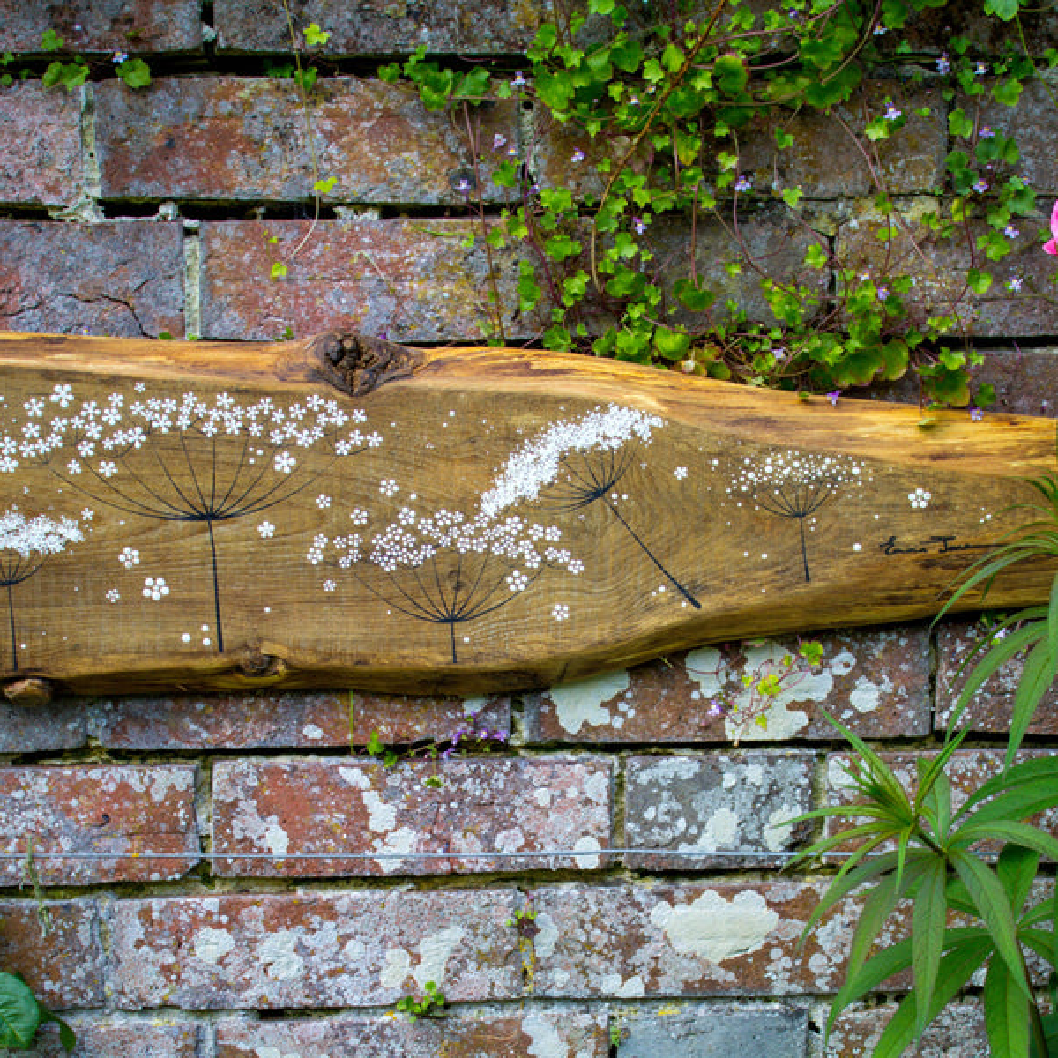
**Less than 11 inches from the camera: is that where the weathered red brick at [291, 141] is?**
no

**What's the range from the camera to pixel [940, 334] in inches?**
Pixel [940, 334] sits about 25.2 inches away.

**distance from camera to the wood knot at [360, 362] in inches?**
Roughly 23.9 inches.

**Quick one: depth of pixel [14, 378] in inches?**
It's 23.6 inches away.

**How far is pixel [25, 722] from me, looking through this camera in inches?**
24.9 inches.

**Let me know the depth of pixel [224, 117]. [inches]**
24.8 inches or so.

